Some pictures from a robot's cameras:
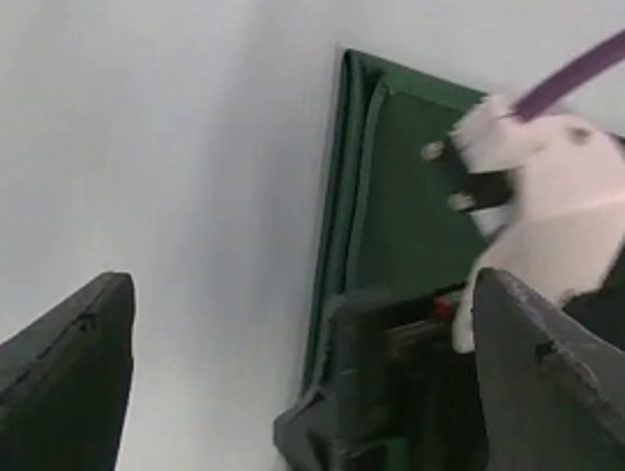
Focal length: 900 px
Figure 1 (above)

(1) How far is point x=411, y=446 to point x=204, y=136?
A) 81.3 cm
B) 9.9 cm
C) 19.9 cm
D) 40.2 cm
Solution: C)
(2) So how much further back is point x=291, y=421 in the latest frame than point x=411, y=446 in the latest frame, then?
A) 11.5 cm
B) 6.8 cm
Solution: B)
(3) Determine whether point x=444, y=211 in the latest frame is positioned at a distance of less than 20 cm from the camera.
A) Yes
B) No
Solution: B)
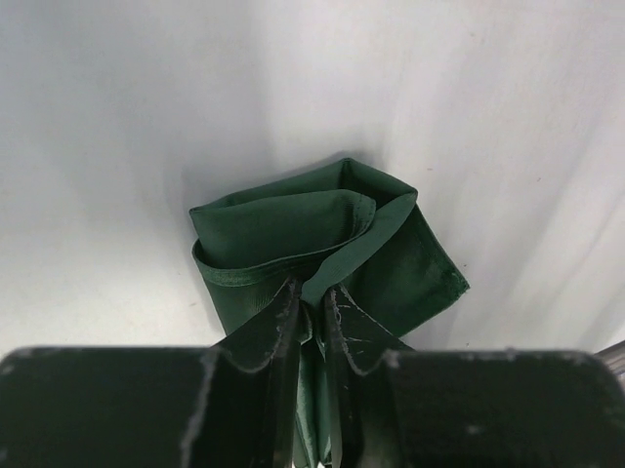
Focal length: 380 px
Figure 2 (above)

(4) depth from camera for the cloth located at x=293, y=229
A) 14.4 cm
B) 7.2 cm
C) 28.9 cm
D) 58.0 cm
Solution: A)
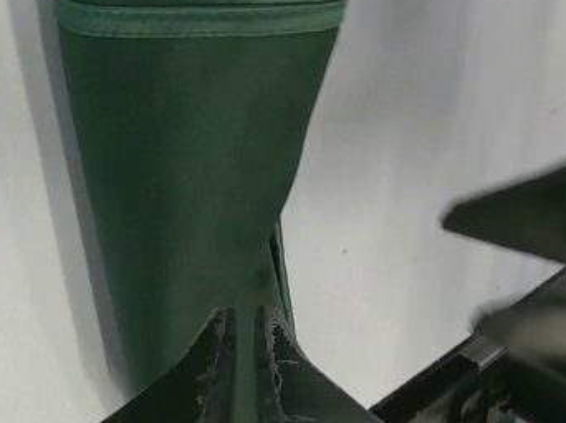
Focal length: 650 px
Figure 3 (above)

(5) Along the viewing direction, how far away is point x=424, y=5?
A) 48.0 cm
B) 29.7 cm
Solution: B)
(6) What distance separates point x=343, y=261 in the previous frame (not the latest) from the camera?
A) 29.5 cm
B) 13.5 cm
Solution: B)
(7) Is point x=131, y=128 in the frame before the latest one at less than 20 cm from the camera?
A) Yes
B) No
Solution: A)
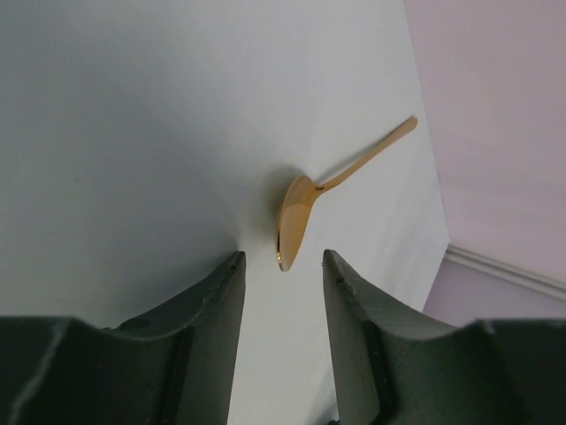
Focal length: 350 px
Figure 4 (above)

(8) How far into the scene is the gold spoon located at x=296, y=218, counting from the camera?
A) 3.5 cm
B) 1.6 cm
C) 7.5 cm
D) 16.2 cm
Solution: D)
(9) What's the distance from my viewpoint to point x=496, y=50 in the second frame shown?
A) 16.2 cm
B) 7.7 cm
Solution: A)
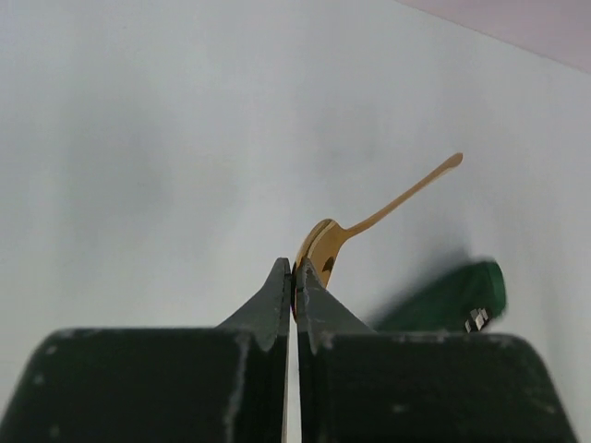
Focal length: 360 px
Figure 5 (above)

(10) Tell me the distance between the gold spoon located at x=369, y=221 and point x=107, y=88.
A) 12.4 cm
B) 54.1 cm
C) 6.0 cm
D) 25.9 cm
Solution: D)
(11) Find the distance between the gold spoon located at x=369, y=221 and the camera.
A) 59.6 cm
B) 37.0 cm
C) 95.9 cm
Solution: B)
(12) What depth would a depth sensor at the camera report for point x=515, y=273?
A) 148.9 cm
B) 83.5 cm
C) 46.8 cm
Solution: C)
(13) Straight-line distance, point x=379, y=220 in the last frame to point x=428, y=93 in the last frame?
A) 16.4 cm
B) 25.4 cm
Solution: A)
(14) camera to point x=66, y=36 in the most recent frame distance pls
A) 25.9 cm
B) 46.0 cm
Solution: A)
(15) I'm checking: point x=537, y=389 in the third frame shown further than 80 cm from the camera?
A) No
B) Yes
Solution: A)
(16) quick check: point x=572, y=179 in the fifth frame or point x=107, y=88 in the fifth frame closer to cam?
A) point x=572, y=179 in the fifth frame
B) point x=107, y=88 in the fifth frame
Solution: B)
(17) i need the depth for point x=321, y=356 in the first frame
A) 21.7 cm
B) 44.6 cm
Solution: B)
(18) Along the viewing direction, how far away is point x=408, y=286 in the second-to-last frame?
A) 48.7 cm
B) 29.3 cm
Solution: A)
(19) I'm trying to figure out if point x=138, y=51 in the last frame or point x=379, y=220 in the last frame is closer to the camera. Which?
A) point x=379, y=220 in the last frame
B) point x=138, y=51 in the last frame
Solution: B)
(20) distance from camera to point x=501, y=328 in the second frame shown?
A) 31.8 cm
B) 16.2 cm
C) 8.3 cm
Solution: A)
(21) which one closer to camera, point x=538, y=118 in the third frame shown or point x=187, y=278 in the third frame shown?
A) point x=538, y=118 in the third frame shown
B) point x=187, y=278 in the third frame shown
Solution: B)
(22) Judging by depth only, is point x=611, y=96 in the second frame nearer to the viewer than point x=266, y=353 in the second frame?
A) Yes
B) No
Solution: B)
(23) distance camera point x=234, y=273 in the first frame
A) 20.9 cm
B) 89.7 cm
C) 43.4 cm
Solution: C)
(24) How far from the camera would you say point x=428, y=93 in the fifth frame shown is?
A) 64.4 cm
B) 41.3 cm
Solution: B)
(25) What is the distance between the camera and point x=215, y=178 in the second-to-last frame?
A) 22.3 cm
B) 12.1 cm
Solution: B)
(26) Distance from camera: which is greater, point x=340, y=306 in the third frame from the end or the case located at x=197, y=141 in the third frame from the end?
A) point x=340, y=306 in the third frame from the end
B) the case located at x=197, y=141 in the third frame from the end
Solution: A)
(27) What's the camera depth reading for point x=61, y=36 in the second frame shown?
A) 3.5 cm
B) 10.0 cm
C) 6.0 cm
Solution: B)
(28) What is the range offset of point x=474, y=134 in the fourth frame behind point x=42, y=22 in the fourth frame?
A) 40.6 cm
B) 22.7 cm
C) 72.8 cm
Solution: B)
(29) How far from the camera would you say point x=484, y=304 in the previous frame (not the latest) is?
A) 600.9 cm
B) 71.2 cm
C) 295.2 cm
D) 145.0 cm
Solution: B)
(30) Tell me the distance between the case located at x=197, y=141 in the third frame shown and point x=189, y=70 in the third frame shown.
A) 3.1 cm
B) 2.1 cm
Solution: B)
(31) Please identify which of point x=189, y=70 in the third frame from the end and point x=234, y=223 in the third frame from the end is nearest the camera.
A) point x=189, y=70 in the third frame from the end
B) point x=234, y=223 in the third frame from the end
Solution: A)
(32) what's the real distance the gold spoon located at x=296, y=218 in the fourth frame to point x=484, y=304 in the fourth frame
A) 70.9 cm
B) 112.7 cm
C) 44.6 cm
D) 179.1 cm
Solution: A)
